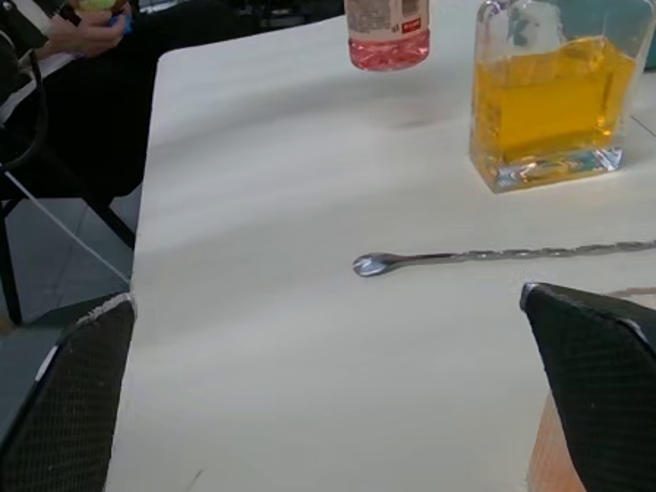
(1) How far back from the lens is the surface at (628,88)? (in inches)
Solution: 15in
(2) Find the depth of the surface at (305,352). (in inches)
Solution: 13in
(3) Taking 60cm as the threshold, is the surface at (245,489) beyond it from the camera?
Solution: no
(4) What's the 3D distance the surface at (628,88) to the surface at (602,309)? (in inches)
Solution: 14in
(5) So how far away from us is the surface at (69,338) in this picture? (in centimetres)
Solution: 7cm
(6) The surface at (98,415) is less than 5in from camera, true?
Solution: yes
